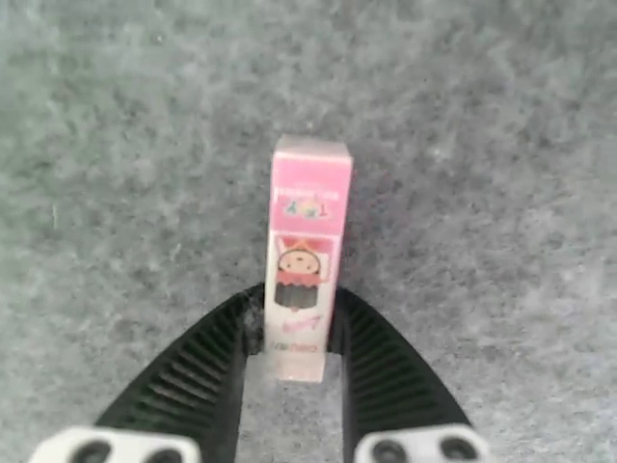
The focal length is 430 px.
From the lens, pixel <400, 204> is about 108 mm away.
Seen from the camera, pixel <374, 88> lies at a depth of 96 mm.
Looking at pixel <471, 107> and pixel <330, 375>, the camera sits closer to pixel <471, 107>.
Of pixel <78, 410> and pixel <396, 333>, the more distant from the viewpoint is pixel <78, 410>.
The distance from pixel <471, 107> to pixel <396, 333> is 56 mm.
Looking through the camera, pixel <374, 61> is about 93 mm away.
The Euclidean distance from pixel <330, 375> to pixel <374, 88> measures 83 mm.
